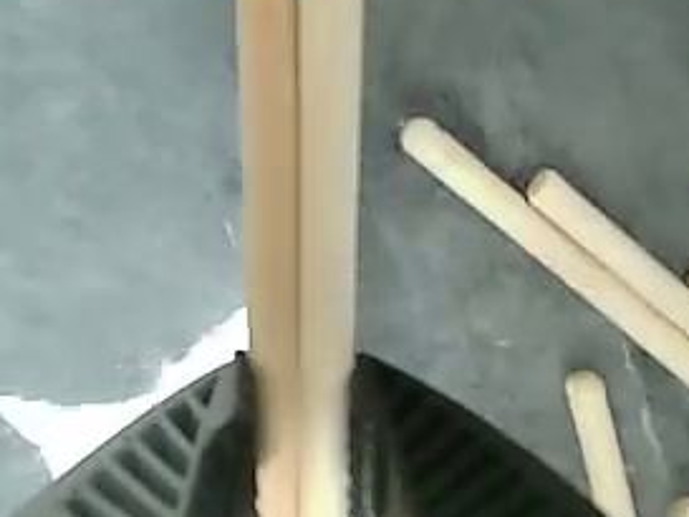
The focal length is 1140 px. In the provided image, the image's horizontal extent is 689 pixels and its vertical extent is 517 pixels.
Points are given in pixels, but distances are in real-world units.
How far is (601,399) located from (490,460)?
0.211 ft

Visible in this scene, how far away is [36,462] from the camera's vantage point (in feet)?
0.589

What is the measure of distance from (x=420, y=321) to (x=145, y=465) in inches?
2.61

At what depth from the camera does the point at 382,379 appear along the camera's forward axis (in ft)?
0.422

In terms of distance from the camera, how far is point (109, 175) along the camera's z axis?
0.156m

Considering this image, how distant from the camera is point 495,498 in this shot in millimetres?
107

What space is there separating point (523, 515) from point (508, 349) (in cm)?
6.7

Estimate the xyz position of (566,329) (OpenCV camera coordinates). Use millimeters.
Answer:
(33, 10, 169)

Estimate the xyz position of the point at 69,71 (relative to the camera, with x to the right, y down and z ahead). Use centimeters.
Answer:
(-3.6, -2.5, 14.9)

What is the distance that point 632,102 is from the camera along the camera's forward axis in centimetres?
15.2

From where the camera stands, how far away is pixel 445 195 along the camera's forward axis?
15.7 centimetres

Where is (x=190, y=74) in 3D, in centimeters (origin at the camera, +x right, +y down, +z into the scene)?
(-2.0, -2.4, 15.0)

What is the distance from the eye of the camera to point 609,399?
0.573ft

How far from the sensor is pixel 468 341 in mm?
169

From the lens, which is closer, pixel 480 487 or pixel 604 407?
pixel 480 487

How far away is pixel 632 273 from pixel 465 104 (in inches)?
1.32

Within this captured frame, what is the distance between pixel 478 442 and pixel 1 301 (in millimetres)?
81

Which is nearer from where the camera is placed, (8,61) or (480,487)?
(480,487)

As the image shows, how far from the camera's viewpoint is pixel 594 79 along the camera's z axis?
0.494 ft

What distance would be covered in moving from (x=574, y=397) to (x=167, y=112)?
0.073 m
